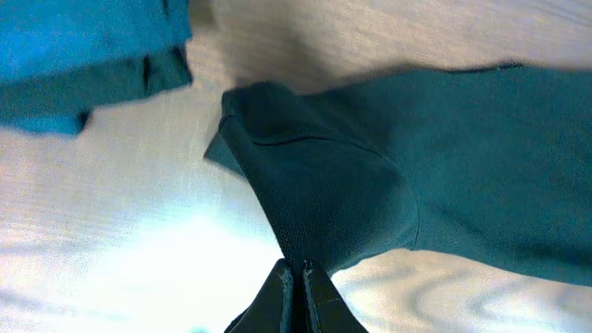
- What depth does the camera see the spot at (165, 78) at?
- approximately 0.296 m
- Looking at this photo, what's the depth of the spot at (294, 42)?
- approximately 0.351 m
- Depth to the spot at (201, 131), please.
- approximately 0.328 m
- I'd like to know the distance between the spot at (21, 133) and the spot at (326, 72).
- approximately 0.322 m
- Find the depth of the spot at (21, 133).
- approximately 0.293 m
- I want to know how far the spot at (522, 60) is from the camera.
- approximately 0.417 m
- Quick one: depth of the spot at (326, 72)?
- approximately 0.358 m
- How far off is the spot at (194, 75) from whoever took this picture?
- approximately 0.327 m
